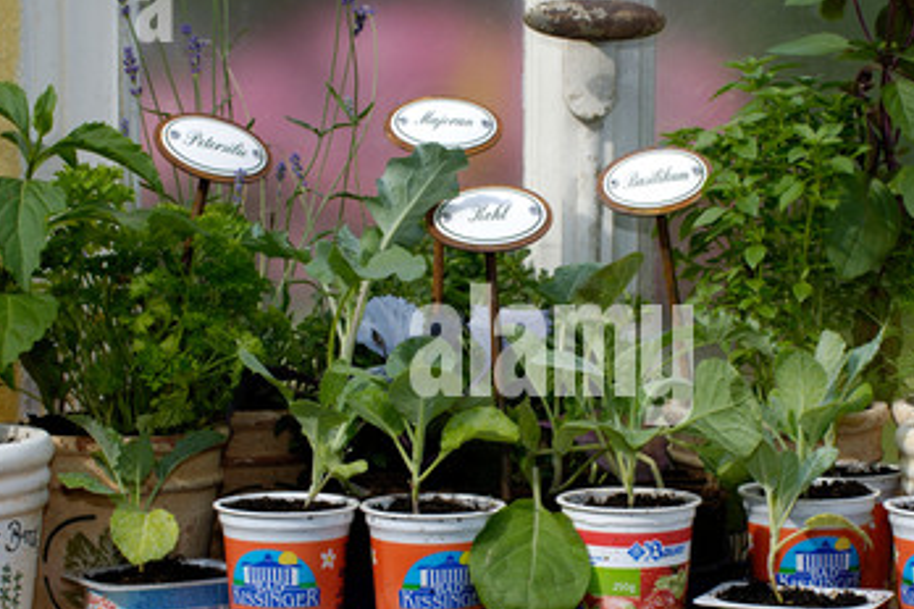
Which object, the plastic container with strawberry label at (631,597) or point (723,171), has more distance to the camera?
point (723,171)
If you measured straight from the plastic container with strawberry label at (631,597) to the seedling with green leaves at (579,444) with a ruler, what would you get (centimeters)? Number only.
12.1
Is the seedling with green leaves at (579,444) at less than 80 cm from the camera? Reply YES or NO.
NO
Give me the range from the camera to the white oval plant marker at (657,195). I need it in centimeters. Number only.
113.8
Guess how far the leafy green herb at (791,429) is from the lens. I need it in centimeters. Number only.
109.4
